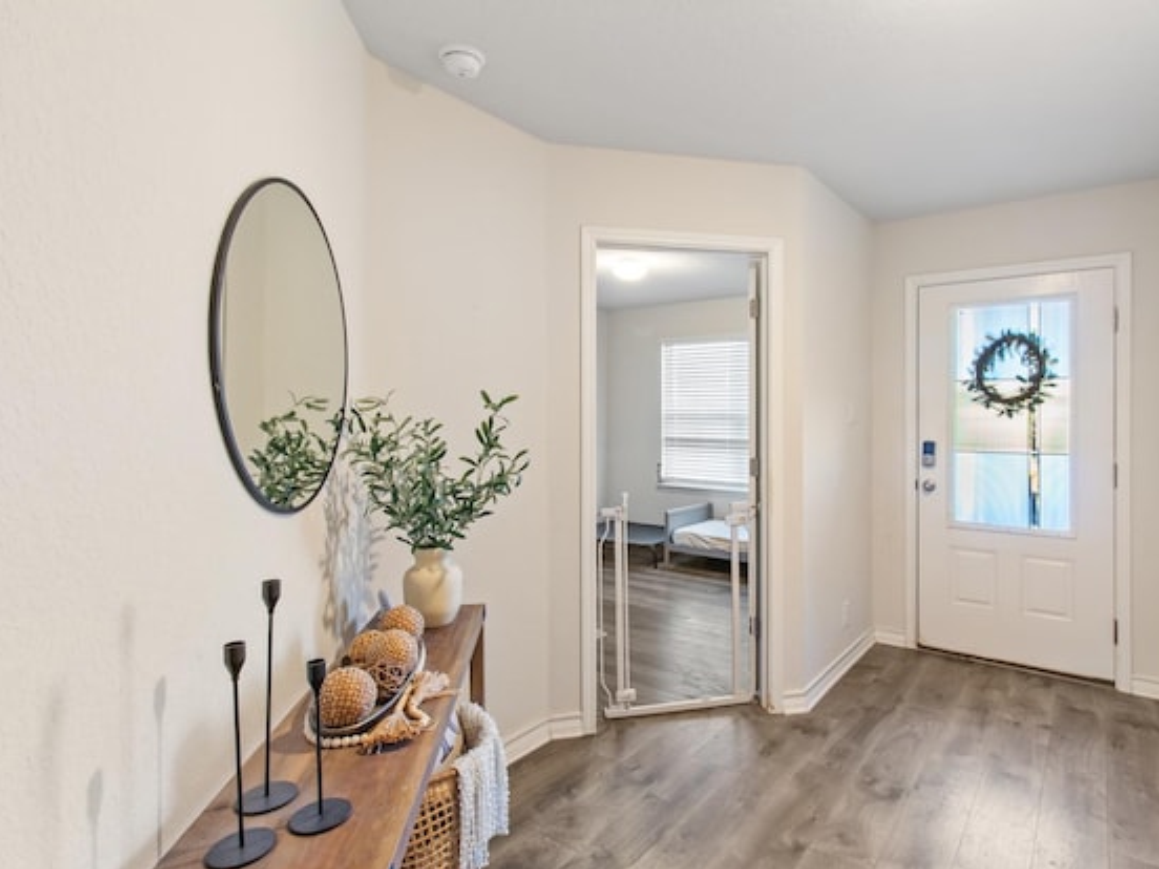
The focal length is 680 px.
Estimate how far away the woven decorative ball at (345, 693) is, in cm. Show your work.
Edges: (348, 665), (348, 727)
True span ≈ 11.6 cm
Span in the image = 727 − 665 = 62 px
Distance from the camera = focal length × true span ÷ span in the image = 680 × 11.6 ÷ 62 = 127.2 cm
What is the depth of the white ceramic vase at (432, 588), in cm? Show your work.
Edges: (432, 548), (432, 628)
True span ≈ 22.8 cm
Span in the image = 628 − 548 = 80 px
Distance from the camera = focal length × true span ÷ span in the image = 680 × 22.8 ÷ 80 = 193.8 cm
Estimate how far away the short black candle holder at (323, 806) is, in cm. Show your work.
Edges: (323, 658), (300, 836)
True span ≈ 27.3 cm
Span in the image = √((323 − 300)² + (836 − 658)²) = 179 px
Distance from the camera = focal length × true span ÷ span in the image = 680 × 27.3 ÷ 179 = 103.7 cm
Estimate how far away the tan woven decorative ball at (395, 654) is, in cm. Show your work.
Edges: (363, 652), (420, 652)
True span ≈ 12.1 cm
Span in the image = 420 − 363 = 57 px
Distance from the camera = focal length × true span ÷ span in the image = 680 × 12.1 ÷ 57 = 144.4 cm
